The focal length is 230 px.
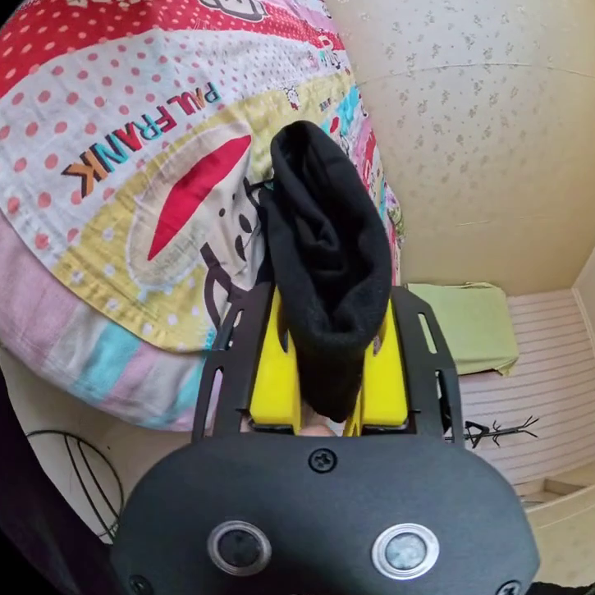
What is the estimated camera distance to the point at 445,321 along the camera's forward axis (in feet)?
7.047

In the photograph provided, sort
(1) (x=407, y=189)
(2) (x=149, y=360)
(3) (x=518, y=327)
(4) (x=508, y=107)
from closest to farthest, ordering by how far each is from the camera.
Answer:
(2) (x=149, y=360), (4) (x=508, y=107), (1) (x=407, y=189), (3) (x=518, y=327)

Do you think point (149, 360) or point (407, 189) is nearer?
point (149, 360)

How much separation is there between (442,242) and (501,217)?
63.5cm

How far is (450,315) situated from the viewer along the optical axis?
2.181m

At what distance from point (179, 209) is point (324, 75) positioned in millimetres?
745

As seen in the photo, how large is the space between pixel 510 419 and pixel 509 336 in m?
1.001

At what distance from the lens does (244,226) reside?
0.239 m

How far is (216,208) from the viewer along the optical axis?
20.3 centimetres

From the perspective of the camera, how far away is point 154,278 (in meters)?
0.156

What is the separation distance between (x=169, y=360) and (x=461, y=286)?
2.980m

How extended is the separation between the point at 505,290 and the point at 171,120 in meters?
3.474

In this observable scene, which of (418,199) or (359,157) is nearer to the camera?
(359,157)

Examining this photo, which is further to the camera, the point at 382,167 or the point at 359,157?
the point at 382,167

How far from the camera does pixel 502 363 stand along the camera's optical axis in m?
1.801

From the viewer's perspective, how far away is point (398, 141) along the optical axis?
1309mm

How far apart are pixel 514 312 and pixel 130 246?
11.816 feet

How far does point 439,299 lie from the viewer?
7.635 ft

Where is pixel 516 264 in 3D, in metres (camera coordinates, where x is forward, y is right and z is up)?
(1.824, 2.445, 0.330)

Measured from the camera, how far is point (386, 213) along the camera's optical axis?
1408mm

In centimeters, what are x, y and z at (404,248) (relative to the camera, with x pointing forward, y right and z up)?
(213.0, 107.0, 49.2)

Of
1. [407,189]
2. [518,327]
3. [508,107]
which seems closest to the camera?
[508,107]

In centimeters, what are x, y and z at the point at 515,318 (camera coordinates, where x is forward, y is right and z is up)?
(213.8, 280.7, -34.4)
